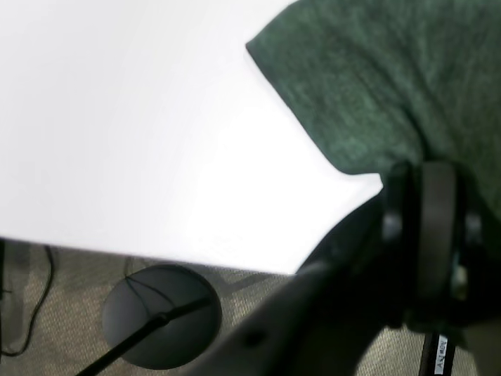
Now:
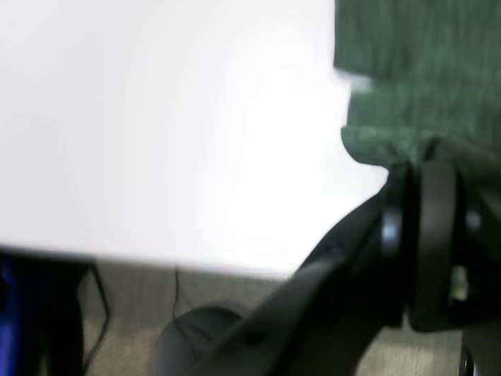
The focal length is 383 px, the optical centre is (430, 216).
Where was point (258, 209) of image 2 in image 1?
[176, 177]
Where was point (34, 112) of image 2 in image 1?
out of view
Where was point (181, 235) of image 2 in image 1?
[71, 205]
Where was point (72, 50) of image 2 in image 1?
out of view
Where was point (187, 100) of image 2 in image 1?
[75, 20]
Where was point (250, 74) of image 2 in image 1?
out of view
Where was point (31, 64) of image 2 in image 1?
out of view
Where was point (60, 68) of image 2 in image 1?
out of view
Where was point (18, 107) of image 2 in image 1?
out of view
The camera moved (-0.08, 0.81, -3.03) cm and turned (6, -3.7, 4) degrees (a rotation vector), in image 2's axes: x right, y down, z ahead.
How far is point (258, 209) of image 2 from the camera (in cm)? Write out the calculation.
Match in image 1: (176, 177)
Lens distortion: small
Without the rotation = (176, 177) rotated by (-6, 3.7, -4) degrees = (210, 234)
Parallax in x = 210 - 258 = -48 px
Pixels from centre = 210 - 430 = -220 px
Depth = (focal length * move right - pixels from centre * move ahead) / parallax = (383 * (-0.08) - (-220) * (-3.03)) / (-48) = (-30.64 - 666.6) / (-48) = -697.24 / (-48) = 14.5 cm
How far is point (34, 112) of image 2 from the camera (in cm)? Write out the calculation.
Match in image 1: out of view, so can't triangulate
Depth ~ 13.8 cm
